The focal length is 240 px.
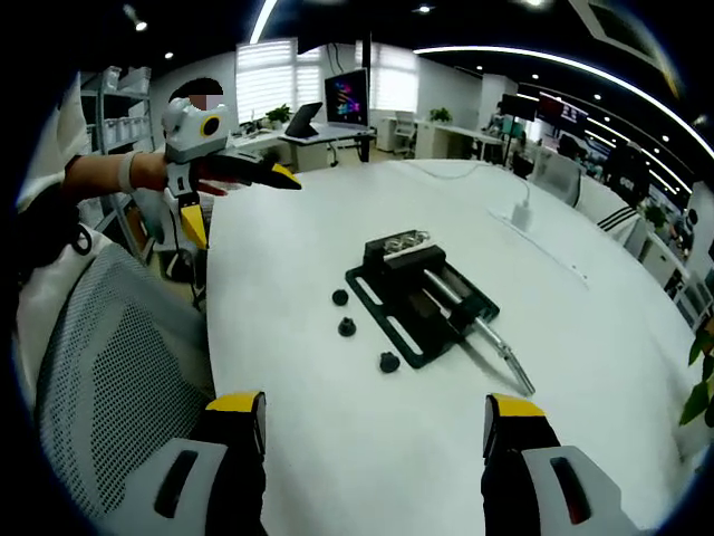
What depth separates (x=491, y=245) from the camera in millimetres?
382

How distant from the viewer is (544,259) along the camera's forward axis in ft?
1.192

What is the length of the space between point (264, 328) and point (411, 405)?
16.7cm

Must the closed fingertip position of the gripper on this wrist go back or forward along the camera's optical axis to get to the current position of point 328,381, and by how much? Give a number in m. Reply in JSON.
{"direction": "forward", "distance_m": 0.072}

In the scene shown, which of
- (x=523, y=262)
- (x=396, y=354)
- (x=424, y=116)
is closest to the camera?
(x=396, y=354)

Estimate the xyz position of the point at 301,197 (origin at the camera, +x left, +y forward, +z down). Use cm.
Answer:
(15.2, 50.1, -19.9)

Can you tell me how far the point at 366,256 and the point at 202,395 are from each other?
255mm

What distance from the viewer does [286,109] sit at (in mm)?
2355

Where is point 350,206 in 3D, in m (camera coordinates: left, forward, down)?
(0.035, 0.463, -0.159)

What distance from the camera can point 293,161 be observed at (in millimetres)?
2861

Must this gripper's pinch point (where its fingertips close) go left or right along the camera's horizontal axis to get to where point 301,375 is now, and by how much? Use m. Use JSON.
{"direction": "left", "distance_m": 0.065}

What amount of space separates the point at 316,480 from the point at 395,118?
15.932 ft

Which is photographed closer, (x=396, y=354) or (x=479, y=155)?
(x=396, y=354)

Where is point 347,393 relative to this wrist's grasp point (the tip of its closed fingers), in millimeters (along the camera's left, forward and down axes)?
(22, 64, 33)

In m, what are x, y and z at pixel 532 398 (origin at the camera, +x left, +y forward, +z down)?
(-0.168, 0.178, 0.116)

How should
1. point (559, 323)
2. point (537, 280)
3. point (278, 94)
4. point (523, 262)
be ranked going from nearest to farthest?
point (559, 323) → point (537, 280) → point (523, 262) → point (278, 94)

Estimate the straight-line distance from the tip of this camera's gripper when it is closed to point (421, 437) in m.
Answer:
0.082

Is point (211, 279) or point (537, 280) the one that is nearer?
point (211, 279)

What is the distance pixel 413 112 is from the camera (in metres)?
3.507

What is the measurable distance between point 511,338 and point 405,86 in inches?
204.61

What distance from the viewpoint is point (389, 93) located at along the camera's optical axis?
138.22 inches

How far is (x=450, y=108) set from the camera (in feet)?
12.806

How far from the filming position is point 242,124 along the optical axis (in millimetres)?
2894

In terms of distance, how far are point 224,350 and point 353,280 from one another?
17.1 cm

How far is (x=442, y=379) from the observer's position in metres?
0.201

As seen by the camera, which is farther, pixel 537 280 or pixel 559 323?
pixel 537 280

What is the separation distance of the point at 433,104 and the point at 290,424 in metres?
5.490
